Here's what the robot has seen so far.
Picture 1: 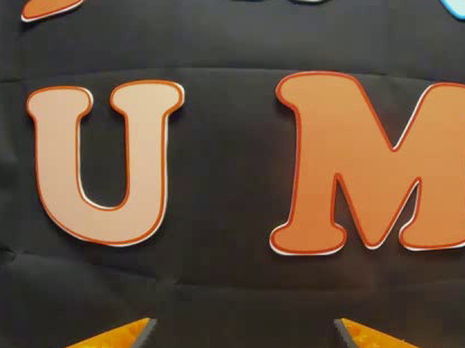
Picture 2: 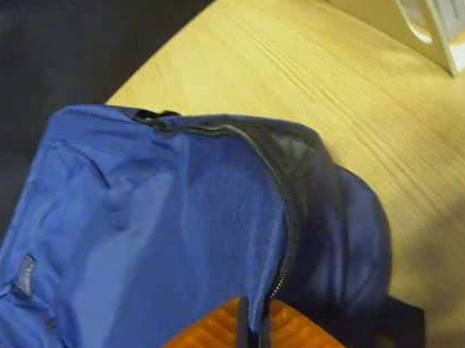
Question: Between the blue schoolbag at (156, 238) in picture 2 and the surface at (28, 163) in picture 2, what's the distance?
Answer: 568 millimetres.

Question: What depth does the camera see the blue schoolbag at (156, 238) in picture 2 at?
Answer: 254 millimetres.

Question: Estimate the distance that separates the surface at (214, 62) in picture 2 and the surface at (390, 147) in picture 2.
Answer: 311 millimetres.

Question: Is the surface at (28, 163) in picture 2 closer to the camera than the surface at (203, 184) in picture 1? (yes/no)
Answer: No.

